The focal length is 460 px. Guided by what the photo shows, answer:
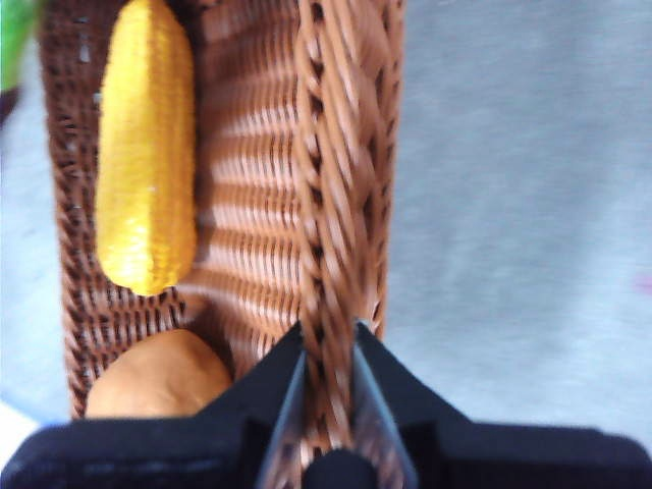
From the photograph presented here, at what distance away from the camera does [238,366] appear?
20.2 centimetres

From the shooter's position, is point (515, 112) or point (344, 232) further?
point (515, 112)

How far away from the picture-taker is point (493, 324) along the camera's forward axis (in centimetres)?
26.8

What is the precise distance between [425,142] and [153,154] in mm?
153

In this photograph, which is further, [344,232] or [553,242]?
[553,242]

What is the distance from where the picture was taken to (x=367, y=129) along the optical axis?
4.47 inches

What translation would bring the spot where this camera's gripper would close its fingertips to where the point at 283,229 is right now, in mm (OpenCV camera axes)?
(-20, -31, 45)

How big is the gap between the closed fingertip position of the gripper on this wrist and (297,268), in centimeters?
4.2

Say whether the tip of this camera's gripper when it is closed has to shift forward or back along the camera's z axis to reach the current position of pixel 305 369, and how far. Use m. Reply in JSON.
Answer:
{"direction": "back", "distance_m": 0.026}

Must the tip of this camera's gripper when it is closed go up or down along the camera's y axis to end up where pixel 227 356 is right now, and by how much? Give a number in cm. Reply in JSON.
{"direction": "down", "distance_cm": 2.5}

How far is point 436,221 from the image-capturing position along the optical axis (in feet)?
0.894

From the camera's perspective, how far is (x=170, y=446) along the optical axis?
0.054 meters

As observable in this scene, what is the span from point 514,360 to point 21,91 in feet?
1.381

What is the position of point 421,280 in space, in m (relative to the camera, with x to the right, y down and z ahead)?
(0.053, 0.023, 0.279)

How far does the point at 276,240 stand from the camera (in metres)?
0.182

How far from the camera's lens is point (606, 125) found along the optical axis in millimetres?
239

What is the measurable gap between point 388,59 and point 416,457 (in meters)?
0.097

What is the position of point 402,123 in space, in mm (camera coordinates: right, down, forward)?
(41, -71, 273)

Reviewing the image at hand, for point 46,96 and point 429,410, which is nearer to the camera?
point 429,410

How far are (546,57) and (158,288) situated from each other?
0.228 m

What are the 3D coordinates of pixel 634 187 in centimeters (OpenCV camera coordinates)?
(15.5, -2.8, 23.8)

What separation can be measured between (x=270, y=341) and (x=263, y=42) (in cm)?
12.1

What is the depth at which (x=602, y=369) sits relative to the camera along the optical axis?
0.822 feet

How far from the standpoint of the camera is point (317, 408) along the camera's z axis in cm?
11.5

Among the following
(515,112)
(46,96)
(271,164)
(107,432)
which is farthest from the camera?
(515,112)

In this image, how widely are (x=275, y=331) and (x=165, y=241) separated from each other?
0.061m

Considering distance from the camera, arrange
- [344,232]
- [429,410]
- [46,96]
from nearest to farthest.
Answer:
[429,410] → [344,232] → [46,96]
